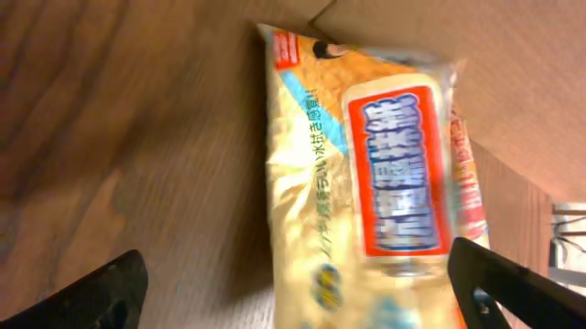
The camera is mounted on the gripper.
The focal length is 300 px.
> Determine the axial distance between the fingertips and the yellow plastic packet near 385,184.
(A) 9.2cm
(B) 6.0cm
B
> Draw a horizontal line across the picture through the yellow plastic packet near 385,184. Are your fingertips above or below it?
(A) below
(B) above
A
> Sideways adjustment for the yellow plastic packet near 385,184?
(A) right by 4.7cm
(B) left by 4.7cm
A
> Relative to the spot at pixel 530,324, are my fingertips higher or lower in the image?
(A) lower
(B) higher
B
